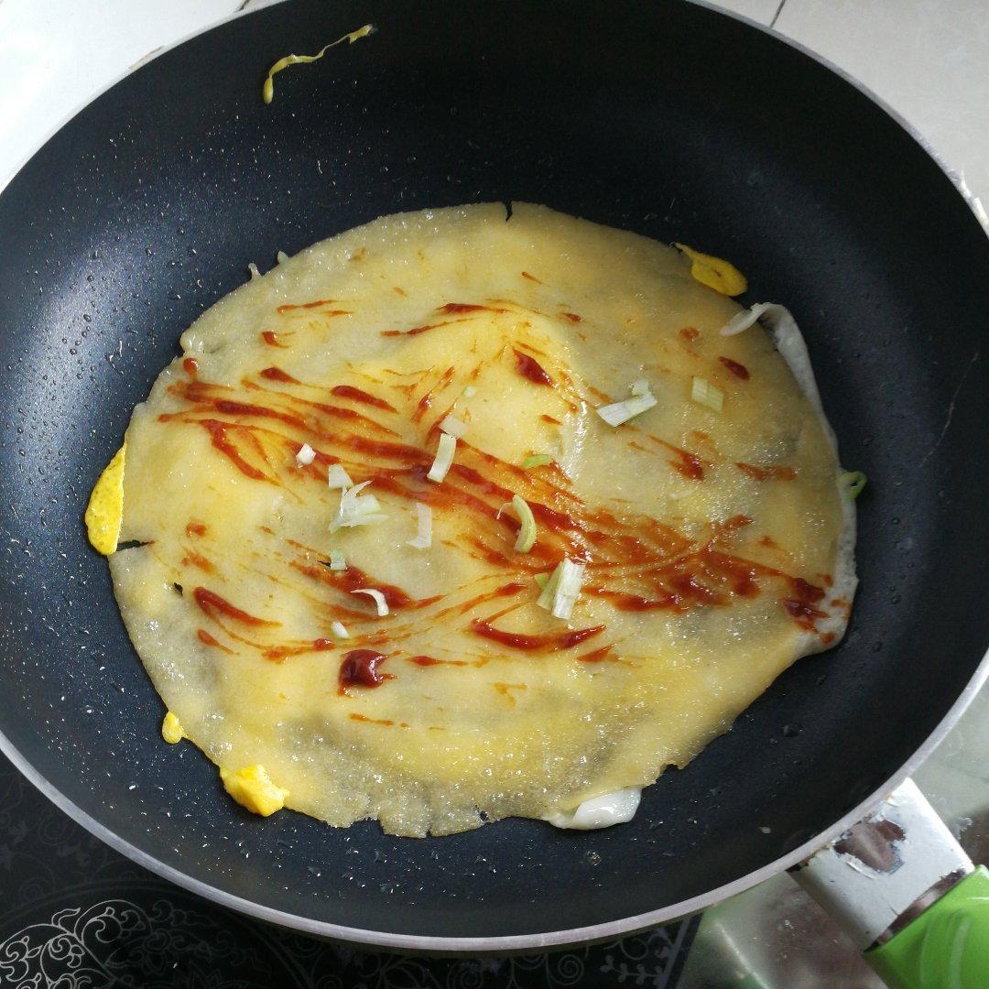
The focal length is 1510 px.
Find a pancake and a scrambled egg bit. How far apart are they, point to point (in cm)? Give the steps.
Pancake: pixel (448, 548), depth ≈ 40.9 cm
Scrambled egg bit: pixel (107, 505), depth ≈ 42.4 cm
Offset in the image plane ≈ 9.7 cm
Depth offset = 42.4 - 40.9 = 1.5 cm
Straight-line distance = √(offset in the image plane² + depth offset²) = √(9.7² + 1.5²) = 9.8 cm
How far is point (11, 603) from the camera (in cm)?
40.6
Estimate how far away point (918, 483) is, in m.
0.407
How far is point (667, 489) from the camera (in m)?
0.413
